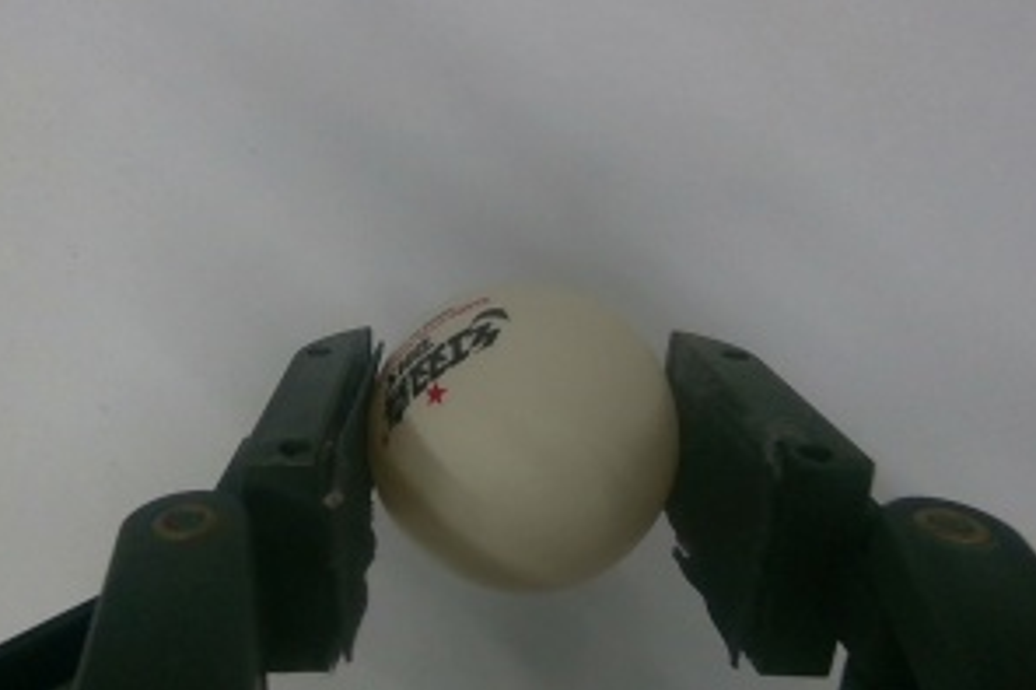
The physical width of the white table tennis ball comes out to thirty-six millimetres.
